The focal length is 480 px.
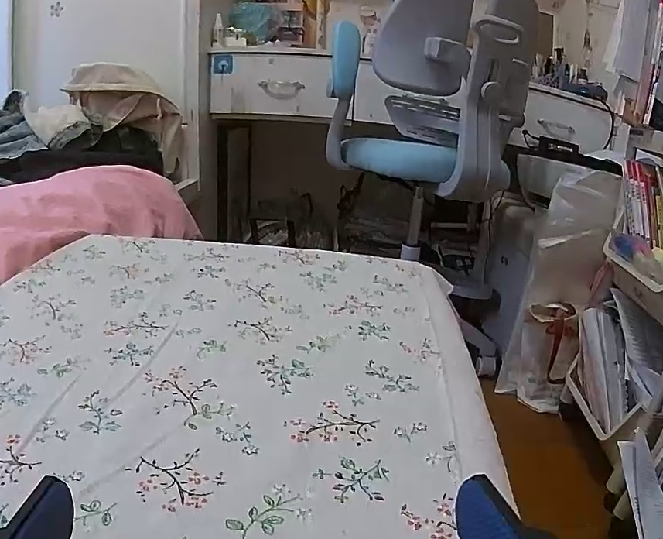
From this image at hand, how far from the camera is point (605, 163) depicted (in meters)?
0.964

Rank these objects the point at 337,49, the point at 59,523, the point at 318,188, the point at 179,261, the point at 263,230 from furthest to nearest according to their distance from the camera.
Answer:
1. the point at 318,188
2. the point at 263,230
3. the point at 337,49
4. the point at 179,261
5. the point at 59,523

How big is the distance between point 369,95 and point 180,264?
845 mm

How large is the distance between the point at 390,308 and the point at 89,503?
0.357 meters

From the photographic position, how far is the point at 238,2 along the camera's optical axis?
153.6cm

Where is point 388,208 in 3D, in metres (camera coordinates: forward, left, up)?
(1.814, -0.220, 0.234)

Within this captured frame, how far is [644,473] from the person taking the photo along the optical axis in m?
0.606

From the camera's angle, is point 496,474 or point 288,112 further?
point 288,112

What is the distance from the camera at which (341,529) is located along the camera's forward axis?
21.6 cm

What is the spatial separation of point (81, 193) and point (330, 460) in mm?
689

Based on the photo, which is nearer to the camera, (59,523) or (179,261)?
(59,523)

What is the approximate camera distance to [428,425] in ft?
1.015

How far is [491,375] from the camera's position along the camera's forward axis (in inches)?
48.54

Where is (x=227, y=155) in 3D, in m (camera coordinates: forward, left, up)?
(1.534, 0.332, 0.385)

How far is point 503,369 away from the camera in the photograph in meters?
1.165

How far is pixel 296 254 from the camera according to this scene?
2.061 ft

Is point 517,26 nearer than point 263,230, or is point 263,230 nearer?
point 517,26

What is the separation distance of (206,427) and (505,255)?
116.1 cm

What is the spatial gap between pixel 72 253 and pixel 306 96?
3.054ft

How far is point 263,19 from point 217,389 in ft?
4.917

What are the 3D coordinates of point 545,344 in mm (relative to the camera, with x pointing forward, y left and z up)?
(1057, -516, -159)

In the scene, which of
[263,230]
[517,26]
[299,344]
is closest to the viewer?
[299,344]

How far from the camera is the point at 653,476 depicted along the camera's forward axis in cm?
60.6
